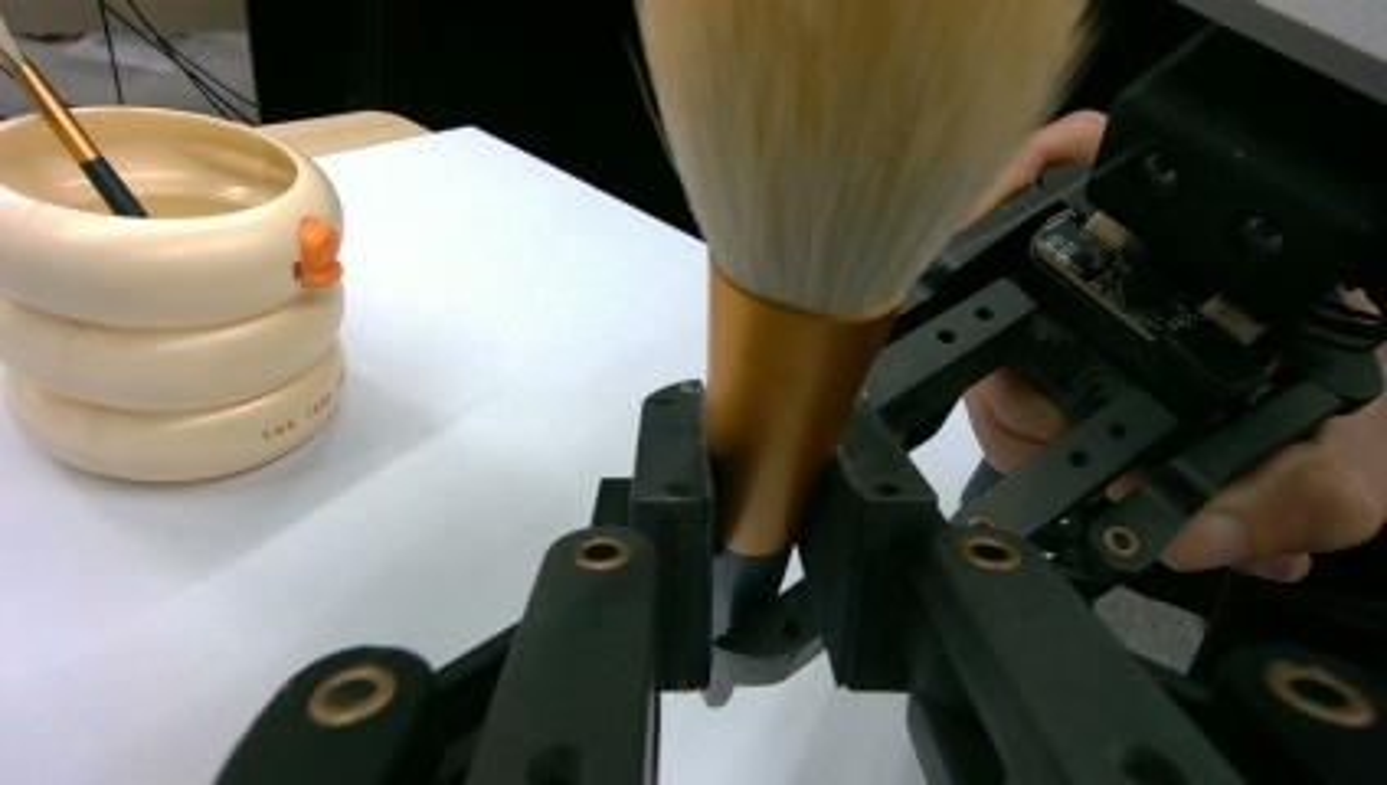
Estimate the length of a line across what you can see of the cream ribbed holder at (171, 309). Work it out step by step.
True span ≈ 12.7 cm
Opposite edges: (173, 112), (173, 479)
Apparent span = 479 − 112 = 367 px
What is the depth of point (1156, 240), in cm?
13.5
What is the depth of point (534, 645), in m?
0.06
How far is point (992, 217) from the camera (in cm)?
15.2
